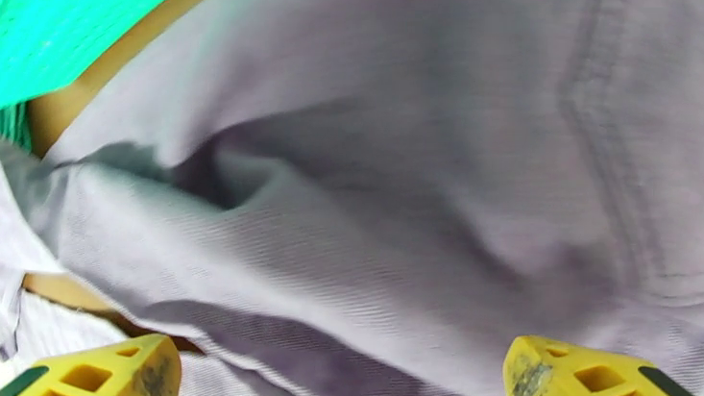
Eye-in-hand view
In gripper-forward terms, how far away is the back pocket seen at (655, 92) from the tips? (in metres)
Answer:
0.039 m
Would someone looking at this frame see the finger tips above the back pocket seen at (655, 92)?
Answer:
no
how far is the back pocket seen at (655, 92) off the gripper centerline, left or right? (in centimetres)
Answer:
right by 9.3 cm
